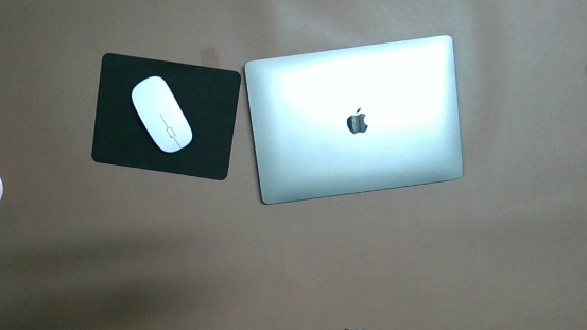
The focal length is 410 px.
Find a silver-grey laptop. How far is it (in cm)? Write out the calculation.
Position in the image: (351, 119)
Edge pixels: (252, 133), (457, 106)
Size in pixels = √((457 − 252)² + (133 − 106)²) = 207 px
True size ≈ 30.2 cm
Depth = focal length × true size / size in pixels = 410 × 30.2 / 207 = 59.8 cm
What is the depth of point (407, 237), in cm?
62.7
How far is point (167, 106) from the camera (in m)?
0.593
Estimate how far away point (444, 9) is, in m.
0.590
